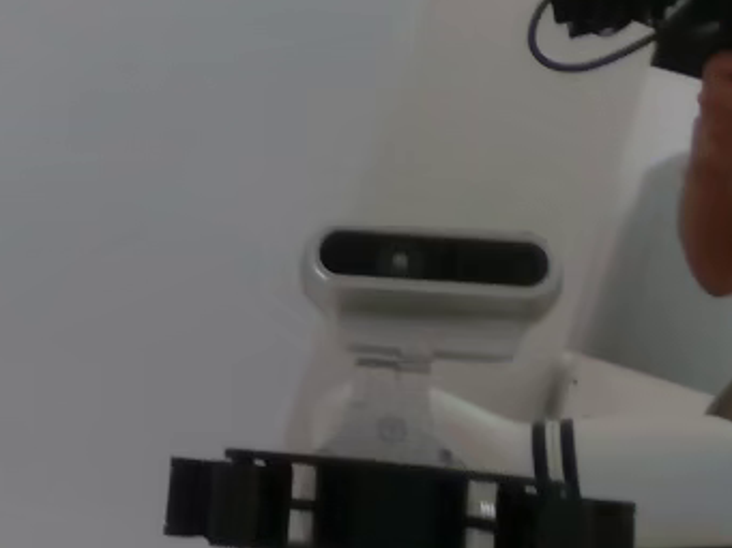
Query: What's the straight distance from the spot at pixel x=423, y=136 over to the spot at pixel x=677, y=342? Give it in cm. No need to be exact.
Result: 161 centimeters
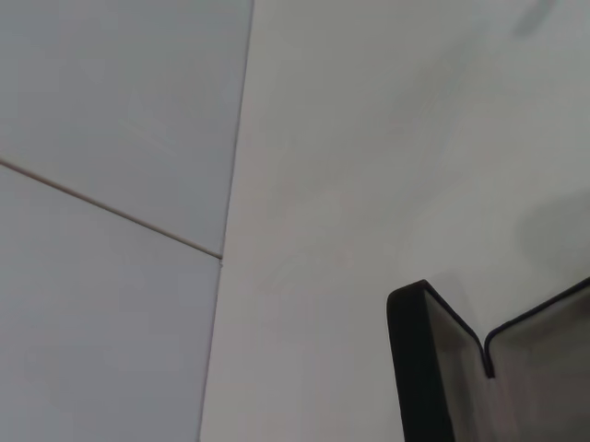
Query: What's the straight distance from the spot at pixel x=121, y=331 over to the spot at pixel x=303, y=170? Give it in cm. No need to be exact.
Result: 16 centimeters
